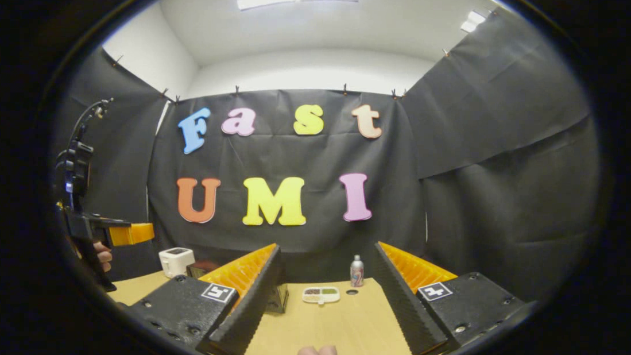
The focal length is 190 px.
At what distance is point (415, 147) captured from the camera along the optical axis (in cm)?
112.0

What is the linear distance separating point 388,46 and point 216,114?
2.40m

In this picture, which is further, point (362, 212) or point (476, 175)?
point (362, 212)

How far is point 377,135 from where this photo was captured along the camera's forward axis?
3.740 ft

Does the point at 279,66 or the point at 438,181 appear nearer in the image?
the point at 438,181

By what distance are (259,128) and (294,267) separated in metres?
0.96

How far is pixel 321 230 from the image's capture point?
956mm

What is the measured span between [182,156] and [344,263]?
125.7cm

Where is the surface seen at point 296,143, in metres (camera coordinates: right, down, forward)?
(-0.115, -0.228, 1.089)

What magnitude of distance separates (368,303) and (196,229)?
0.98 m

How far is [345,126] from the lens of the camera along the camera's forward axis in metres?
1.15

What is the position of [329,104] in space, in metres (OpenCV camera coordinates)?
(0.092, -0.572, 1.192)

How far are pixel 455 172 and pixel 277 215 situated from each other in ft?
3.27

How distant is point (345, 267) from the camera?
0.92 metres

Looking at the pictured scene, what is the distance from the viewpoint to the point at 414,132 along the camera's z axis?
1118 millimetres

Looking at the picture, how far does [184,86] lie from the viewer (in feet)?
5.27

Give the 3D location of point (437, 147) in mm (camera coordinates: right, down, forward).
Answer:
(714, -198, 899)

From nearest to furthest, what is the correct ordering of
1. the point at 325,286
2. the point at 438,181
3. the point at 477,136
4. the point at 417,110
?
the point at 477,136, the point at 325,286, the point at 438,181, the point at 417,110

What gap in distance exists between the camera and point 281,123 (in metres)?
1.12

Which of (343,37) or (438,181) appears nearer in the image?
(438,181)

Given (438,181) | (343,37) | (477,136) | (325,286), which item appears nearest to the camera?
(477,136)

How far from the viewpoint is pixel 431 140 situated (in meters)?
0.95

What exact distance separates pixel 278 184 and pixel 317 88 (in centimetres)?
87.3
